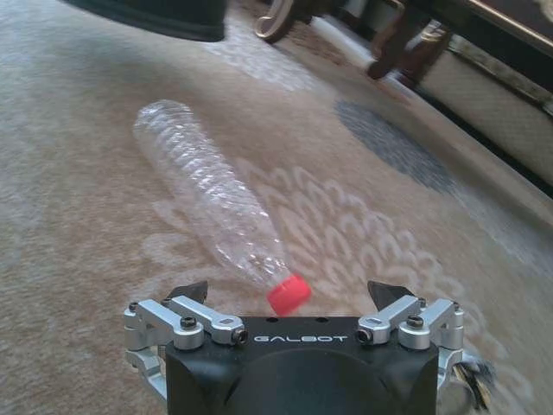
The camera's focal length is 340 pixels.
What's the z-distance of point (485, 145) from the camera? 168.2 centimetres
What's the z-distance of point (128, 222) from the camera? 27.3 centimetres
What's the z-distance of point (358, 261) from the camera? 39.2 centimetres
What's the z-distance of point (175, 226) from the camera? 29.4 centimetres
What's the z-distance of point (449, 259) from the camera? 51.9 centimetres
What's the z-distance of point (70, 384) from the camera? 17.6 centimetres
